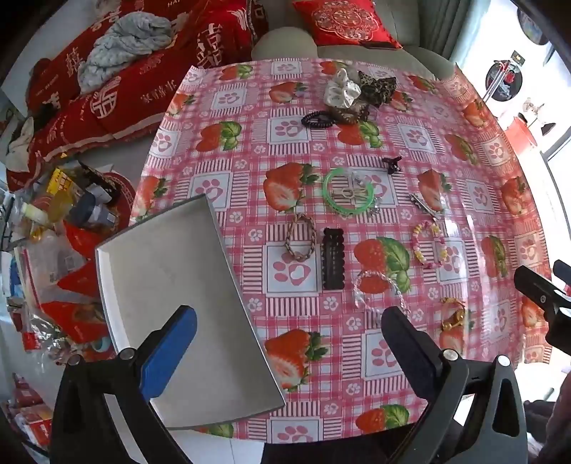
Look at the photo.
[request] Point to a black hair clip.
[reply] <332, 259>
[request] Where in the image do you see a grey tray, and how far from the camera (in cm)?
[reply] <171, 286>, 27.9cm
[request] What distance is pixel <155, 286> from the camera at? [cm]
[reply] about 28.0cm
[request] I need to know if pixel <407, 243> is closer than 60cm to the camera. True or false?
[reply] true
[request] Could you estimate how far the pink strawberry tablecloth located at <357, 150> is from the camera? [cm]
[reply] about 33.7cm
